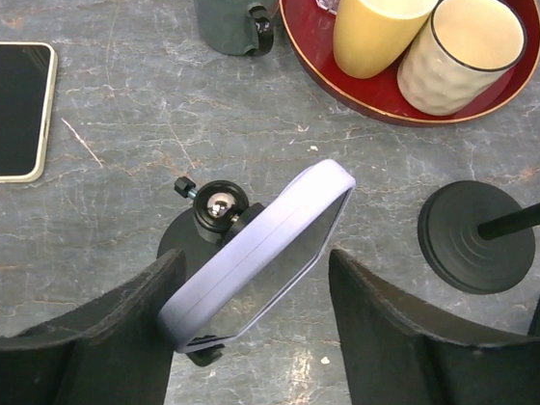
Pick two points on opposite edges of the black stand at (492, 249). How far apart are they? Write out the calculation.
Actual size ≈ 10.3 cm
Endpoints: (490, 293), (496, 188)
Size in the image = √((496 - 490)² + (293 - 188)²) = 105 px
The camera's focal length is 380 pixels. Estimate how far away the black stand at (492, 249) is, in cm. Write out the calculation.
Distance = focal length × actual size / size in the image = 380 × 10.3 / 105 = 37.3 cm
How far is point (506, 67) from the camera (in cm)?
32.4
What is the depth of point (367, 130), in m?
0.397
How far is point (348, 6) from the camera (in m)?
0.330
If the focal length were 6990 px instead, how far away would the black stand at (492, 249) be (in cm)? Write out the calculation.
Distance = focal length × actual size / size in the image = 6990 × 10.3 / 105 = 685.7 cm
